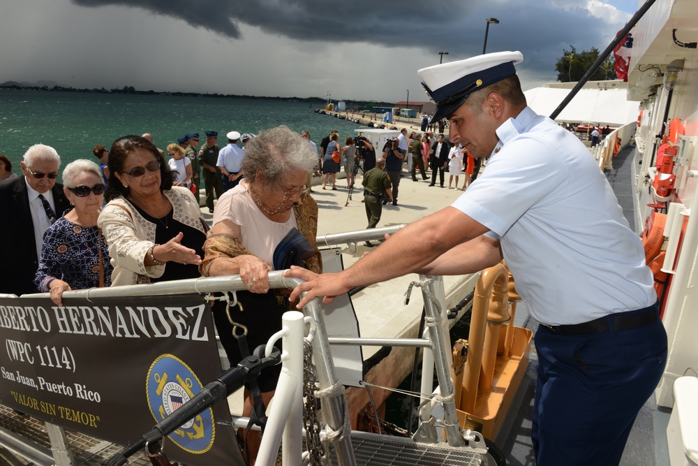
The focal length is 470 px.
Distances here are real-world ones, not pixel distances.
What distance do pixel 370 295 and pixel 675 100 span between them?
21.5ft

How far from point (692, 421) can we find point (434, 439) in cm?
115

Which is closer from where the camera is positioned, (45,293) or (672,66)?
(45,293)

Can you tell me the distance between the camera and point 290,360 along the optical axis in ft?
4.50

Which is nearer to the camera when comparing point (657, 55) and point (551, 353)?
point (551, 353)

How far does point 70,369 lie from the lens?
2.36 m

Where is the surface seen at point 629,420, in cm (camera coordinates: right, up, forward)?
(113, -76, 191)

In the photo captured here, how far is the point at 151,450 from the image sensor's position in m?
1.21

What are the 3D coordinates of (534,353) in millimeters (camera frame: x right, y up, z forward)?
(1781, -1154, 4551)

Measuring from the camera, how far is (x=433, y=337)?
7.93 feet

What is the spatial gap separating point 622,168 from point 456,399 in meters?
20.0

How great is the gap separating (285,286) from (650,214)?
21.6 ft

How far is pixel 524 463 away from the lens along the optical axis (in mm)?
3180

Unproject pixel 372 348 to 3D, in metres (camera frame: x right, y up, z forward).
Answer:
(0.22, -1.09, 4.46)

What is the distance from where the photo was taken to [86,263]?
295cm

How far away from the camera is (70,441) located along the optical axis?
3.04 metres

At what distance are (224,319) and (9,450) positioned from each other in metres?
1.75

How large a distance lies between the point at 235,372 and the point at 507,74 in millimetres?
1489

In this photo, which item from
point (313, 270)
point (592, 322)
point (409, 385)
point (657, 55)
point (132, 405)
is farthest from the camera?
point (657, 55)

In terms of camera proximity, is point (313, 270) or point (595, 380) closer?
point (595, 380)

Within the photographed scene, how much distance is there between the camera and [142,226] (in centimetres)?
264

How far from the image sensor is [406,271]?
1672mm

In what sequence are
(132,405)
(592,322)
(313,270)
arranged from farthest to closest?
(313,270) → (132,405) → (592,322)
